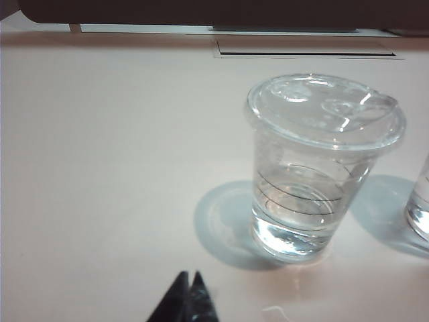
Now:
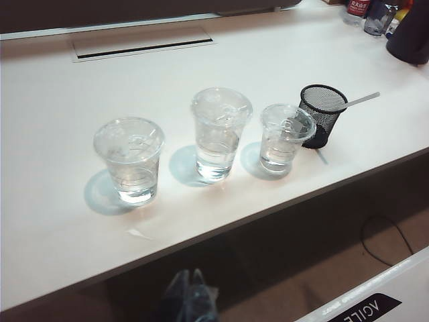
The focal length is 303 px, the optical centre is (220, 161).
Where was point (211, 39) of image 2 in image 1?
[394, 54]
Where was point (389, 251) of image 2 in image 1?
out of view
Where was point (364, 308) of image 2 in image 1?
out of view
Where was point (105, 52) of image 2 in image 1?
[254, 53]
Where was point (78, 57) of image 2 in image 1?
[221, 53]
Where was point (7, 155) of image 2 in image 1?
[105, 135]
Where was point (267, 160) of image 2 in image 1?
out of view
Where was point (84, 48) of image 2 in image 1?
[229, 47]
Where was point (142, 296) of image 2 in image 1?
out of view
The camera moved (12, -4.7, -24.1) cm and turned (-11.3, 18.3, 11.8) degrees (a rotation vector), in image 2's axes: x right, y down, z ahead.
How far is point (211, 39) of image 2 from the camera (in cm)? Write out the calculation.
Match in image 1: (394, 54)
Lens distortion: small
With the camera's turn undone = (394, 54) rotated by (11.3, -18.3, -11.8) degrees = (263, -27)
Parallax in y = -27 - 39 = -66 px
Pixels from centre = -27 - 161 = -188 px
Depth = (focal length * move down - pixels from centre * move ahead) / parallax = (303 * (-4.7) - (-188) * (-24.1)) / (-66) = (-1424.1 - 4530.8) / (-66) = -5954.9 / (-66) = 90.2 cm
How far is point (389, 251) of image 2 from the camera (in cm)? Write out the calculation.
Match in image 1: out of view, so can't triangulate
Estimated depth ≈ 130.3 cm
